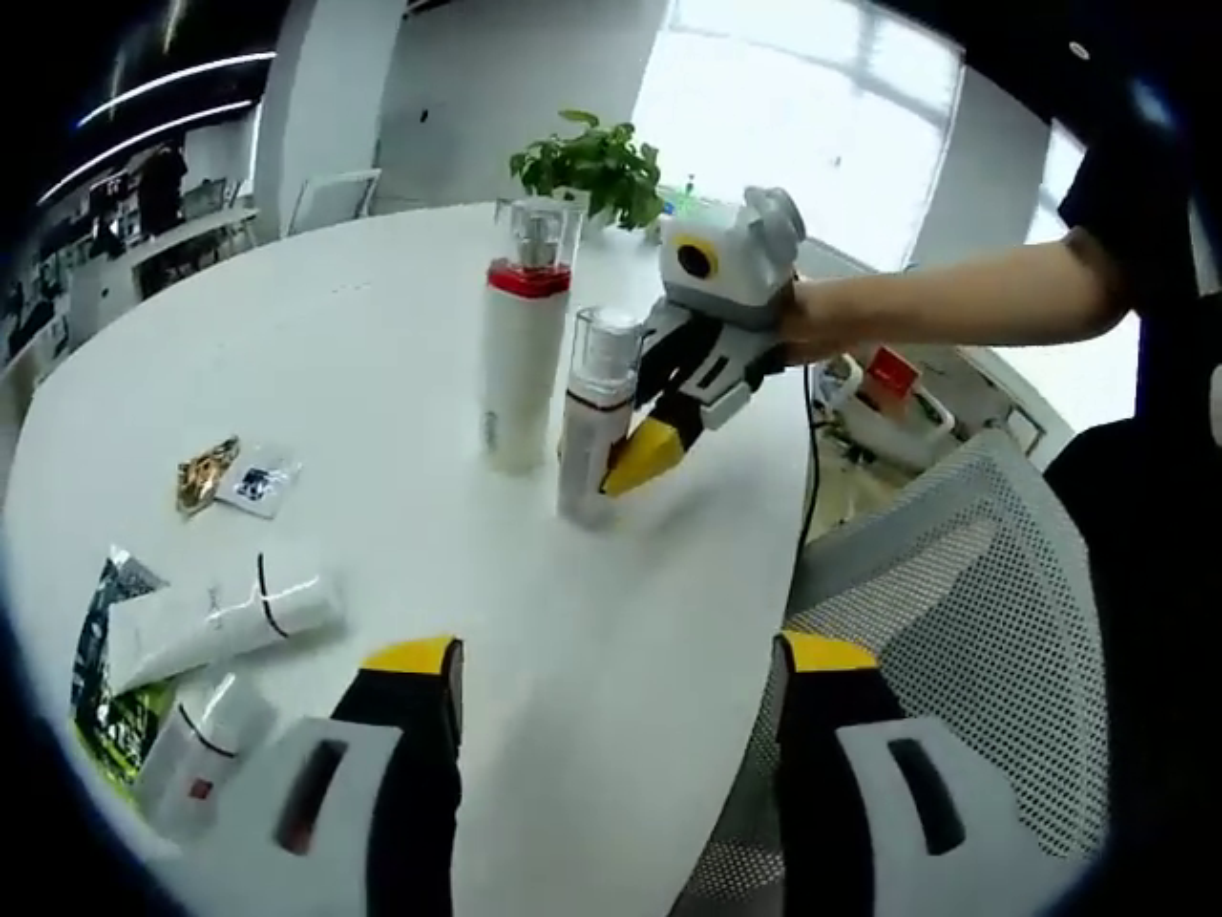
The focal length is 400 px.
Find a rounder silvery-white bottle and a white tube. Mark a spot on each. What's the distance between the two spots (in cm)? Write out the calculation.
Rounder silvery-white bottle: pixel (604, 363), depth ≈ 17.6 cm
White tube: pixel (287, 602), depth ≈ 12.7 cm
Gap across the image ≈ 17.9 cm
Depth gap = 17.6 - 12.7 = 4.9 cm
Distance = sqrt(gap across the image^2 + depth gap^2) = sqrt(17.9^2 + 4.9^2) = 18.6 cm
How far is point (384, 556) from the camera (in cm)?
18.9
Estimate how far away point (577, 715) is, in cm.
15.6
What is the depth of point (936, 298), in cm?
20.2
